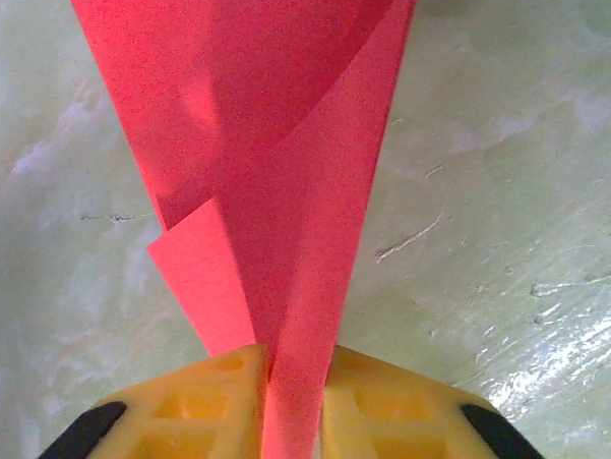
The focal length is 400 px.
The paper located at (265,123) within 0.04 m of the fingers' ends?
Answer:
no
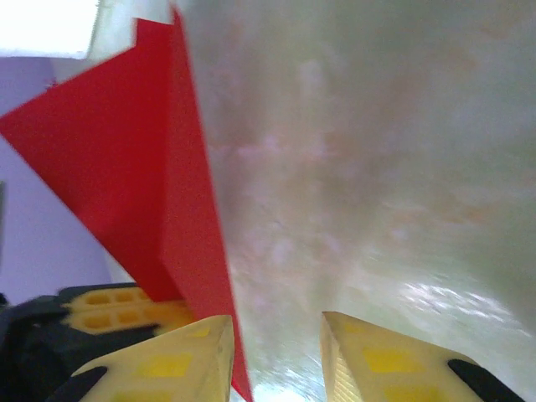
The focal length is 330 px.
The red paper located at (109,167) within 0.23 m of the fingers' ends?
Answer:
yes
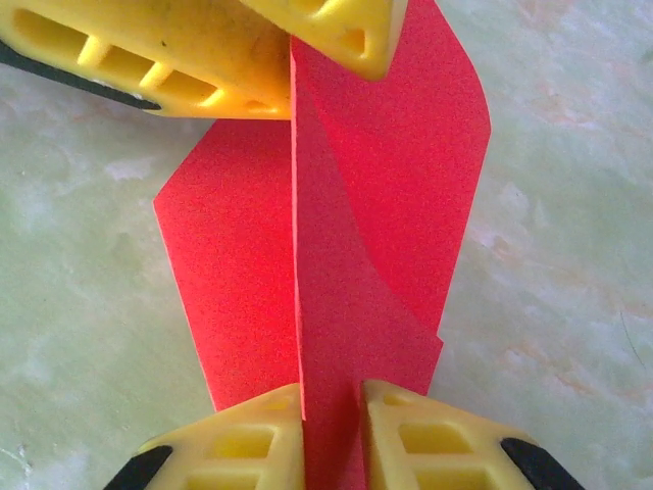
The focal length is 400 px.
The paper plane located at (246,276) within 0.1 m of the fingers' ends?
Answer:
yes
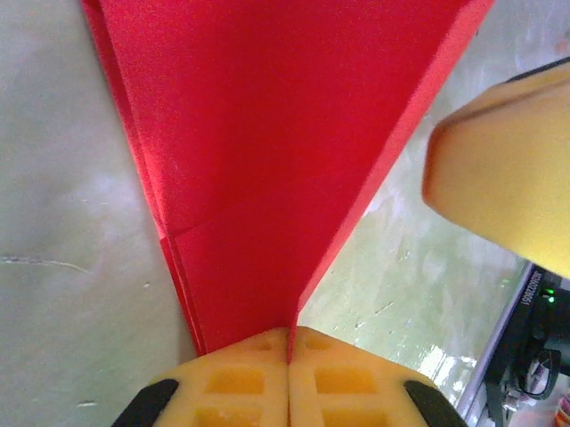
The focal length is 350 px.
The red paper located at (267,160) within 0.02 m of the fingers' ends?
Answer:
no
